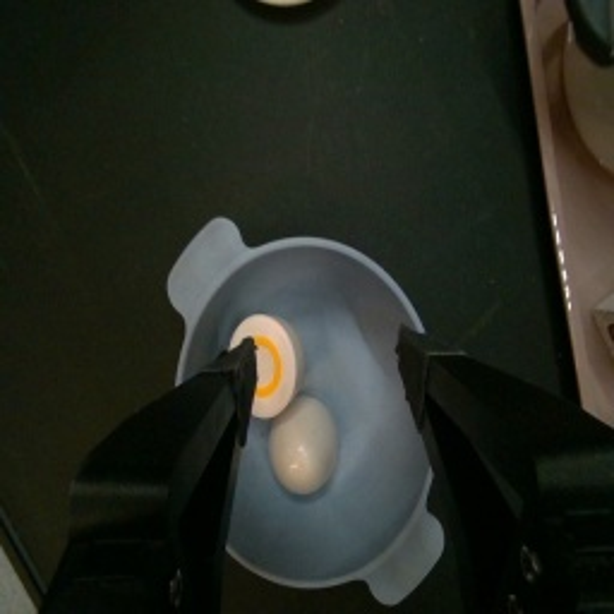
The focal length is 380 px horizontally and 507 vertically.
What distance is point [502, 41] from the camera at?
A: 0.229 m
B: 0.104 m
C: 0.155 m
A
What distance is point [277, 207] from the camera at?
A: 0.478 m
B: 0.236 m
B
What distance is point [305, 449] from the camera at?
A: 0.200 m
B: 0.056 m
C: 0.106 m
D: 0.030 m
A
